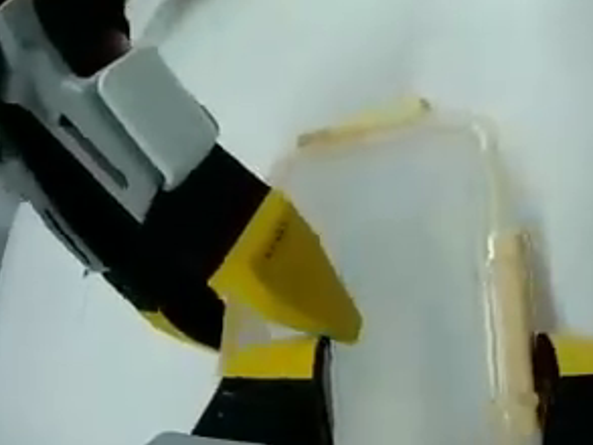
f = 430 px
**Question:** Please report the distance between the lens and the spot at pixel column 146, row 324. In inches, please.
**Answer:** 13.7

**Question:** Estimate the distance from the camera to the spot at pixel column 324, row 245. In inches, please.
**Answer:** 10.1

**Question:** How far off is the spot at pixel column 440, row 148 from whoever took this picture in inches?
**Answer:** 9.0

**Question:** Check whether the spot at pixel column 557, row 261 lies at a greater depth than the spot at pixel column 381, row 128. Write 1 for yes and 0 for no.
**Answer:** 0

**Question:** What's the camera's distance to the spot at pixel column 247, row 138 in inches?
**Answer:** 14.1

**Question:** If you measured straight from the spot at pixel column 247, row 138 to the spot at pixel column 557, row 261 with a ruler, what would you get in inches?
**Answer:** 10.4

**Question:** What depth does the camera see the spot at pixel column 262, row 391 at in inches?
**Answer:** 3.3

